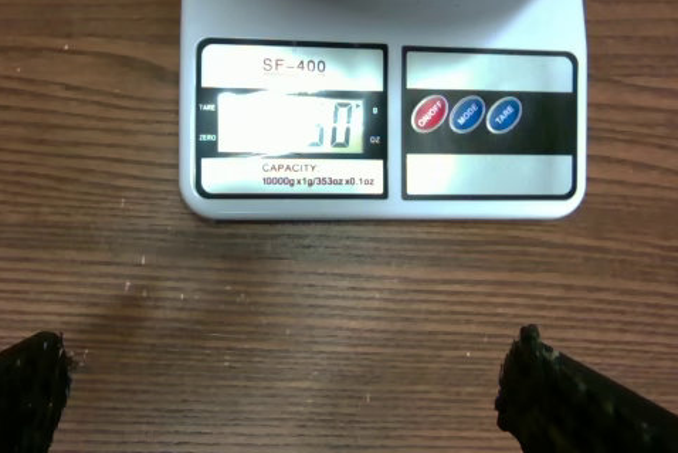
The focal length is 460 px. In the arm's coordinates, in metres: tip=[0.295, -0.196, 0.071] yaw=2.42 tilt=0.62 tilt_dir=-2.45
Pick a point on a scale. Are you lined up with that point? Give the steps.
Scale: pixel (385, 90)
Going straight down, the gripper lands at: (268, 321)
Offset right in the image: about 0.039 m
Offset up in the image: about 0.083 m
Image right, in the arm's axes = (cos(yaw), sin(yaw)) = (cos(2.42), sin(2.42)) = (-0.751, 0.661)
Image up, in the arm's axes = (-sin(yaw), cos(yaw)) = (-0.661, -0.751)
Move = offset right * image right + offset up * image up = 0.039 * (-0.751, 0.661) + 0.083 * (-0.661, -0.751) = (-0.084, -0.037) m
Goal = tip + move = (0.295, -0.196) + (-0.084, -0.037) = (0.211, -0.233) m
Distance to move = sqrt((-0.084)^2 + (-0.037)^2) = 0.092 m
Lined up (within 0.02 m)? 0.092 >= 0.02, so no
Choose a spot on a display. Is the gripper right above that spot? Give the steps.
Display: pixel (271, 124)
Going straight down, the gripper lands at: (268, 321)
Offset right in the image: about -0.001 m
Offset up in the image: about 0.070 m
Image right, in the arm's axes = (cos(yaw), sin(yaw)) = (cos(2.42), sin(2.42)) = (-0.751, 0.661)
Image up, in the arm's axes = (-sin(yaw), cos(yaw)) = (-0.661, -0.751)
Move = offset right * image right + offset up * image up = -0.001 * (-0.751, 0.661) + 0.070 * (-0.661, -0.751) = (-0.046, -0.053) m
Goal = tip + move = (0.295, -0.196) + (-0.046, -0.053) = (0.249, -0.249) m
Distance to move = sqrt((-0.046)^2 + (-0.053)^2) = 0.070 m
Lined up (within 0.02 m)? 0.070 >= 0.02, so no
